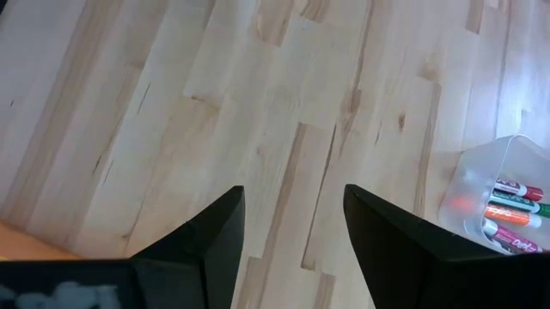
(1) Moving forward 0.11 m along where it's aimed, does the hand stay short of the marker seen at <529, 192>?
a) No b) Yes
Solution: b) Yes
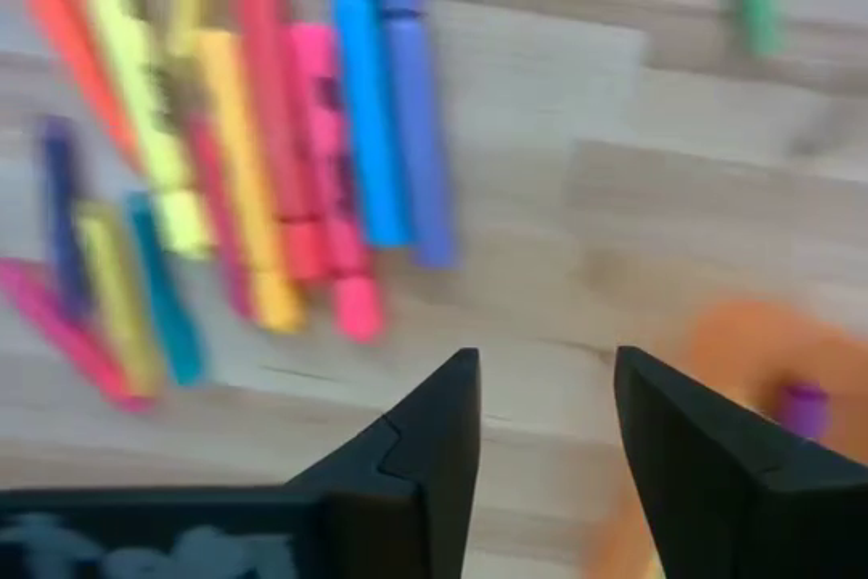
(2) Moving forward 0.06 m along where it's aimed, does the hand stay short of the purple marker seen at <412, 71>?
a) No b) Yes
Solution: b) Yes
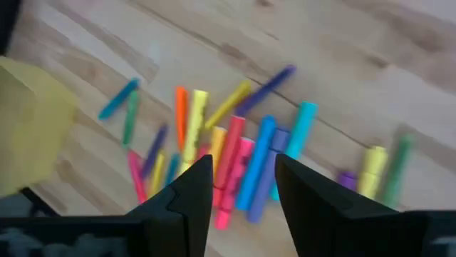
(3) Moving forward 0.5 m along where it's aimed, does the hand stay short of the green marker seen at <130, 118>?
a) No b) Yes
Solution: a) No
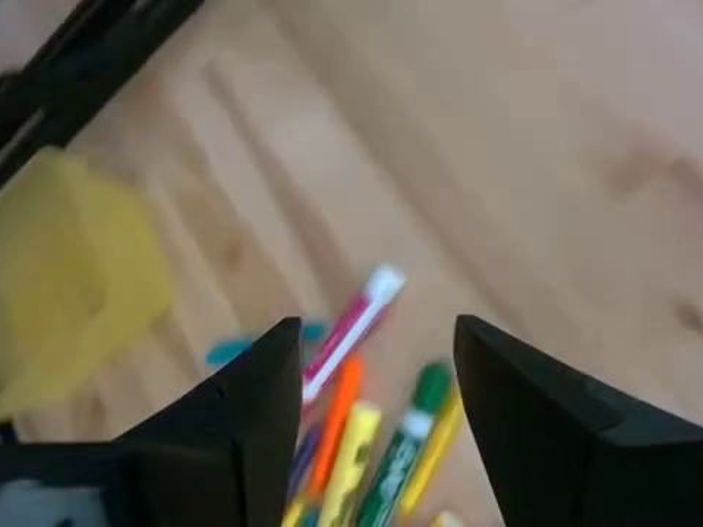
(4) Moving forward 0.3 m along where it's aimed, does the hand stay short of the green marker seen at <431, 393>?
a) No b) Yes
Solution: a) No
